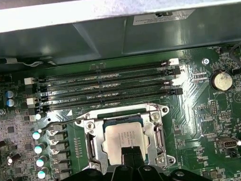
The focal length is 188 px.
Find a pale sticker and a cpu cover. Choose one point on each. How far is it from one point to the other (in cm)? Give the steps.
Pale sticker: pixel (164, 16), depth ≈ 9.7 cm
Cpu cover: pixel (91, 141), depth ≈ 19.8 cm
Gap across the image ≈ 11.0 cm
Depth gap = 19.8 - 9.7 = 10.1 cm
Straight-line distance = √(gap across the image² + depth gap²) = √(11.0² + 10.1²) = 14.9 cm
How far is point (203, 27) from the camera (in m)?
0.127
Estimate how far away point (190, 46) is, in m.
0.196
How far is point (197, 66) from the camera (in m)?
0.206
